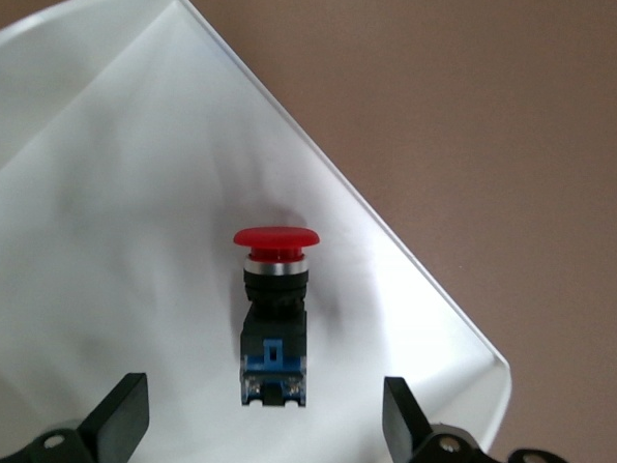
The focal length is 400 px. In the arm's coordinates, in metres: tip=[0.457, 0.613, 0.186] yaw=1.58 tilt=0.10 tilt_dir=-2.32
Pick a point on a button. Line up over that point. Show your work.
Button: at (272, 311)
Going straight down, the gripper lands at: (272, 373)
Gap right in the picture ~ -0.001 m
Gap up in the picture ~ 0.028 m
Picture right, in the arm's axes = (cos(yaw), sin(yaw)) = (cos(1.58), sin(1.58)) = (-0.009, 1.000)
Picture up, in the arm's axes = (-sin(yaw), cos(yaw)) = (-1.000, -0.009)
Move = gap right * picture right + gap up * picture up = -0.001 * (-0.009, 1.000) + 0.028 * (-1.000, -0.009) = (-0.028, -0.001) m
Target = tip + move = (0.457, 0.613) + (-0.028, -0.001) = (0.429, 0.612) m
Distance to move = sqrt((-0.028)**2 + (-0.001)**2) = 0.028 m
Lined up to begin with (within 0.02 m)? 0.028 >= 0.02, so no
